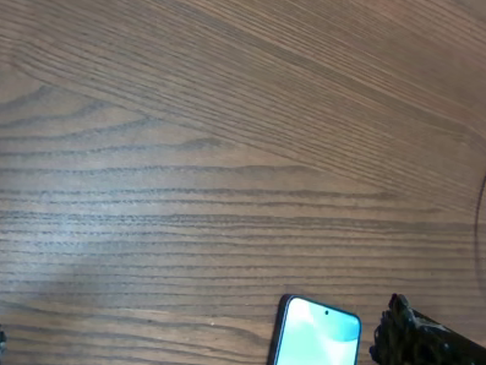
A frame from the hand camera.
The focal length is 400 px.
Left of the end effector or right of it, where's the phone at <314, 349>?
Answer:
right
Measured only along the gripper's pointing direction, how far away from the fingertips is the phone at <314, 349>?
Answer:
5.1 in
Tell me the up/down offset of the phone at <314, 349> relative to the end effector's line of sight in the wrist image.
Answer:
down: 6.2 in
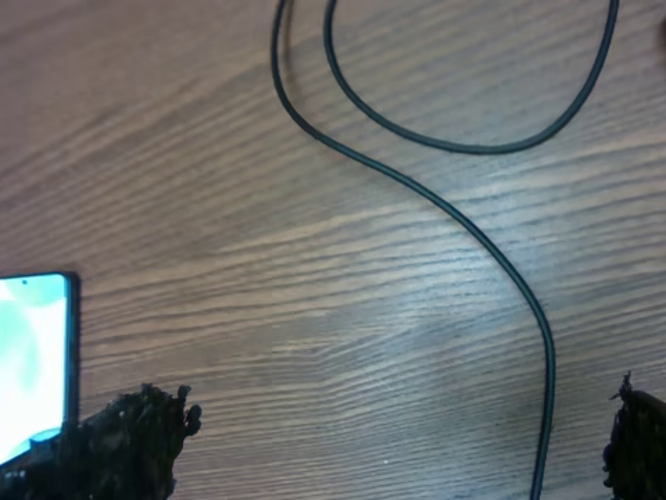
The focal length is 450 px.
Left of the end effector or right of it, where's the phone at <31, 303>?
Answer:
left
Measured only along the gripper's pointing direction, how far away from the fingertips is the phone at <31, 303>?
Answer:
7.3 in
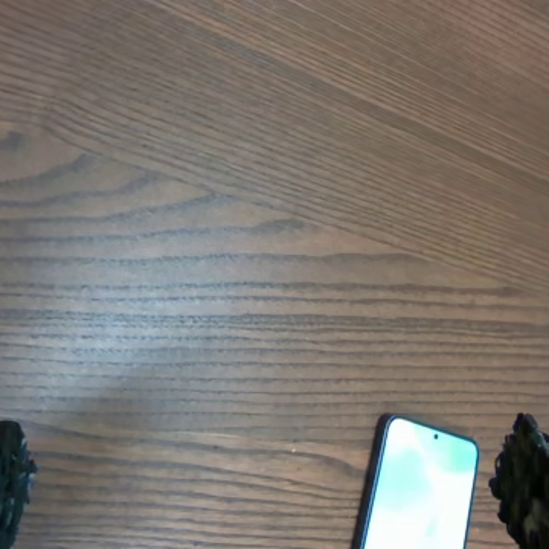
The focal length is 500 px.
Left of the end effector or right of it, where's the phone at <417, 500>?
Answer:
right
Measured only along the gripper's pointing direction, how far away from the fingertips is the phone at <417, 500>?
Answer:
4.9 in
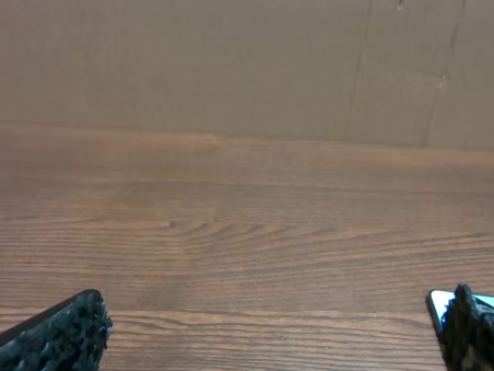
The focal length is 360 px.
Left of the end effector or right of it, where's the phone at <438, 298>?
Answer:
right
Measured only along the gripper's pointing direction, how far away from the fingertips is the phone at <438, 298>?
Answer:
6.7 in
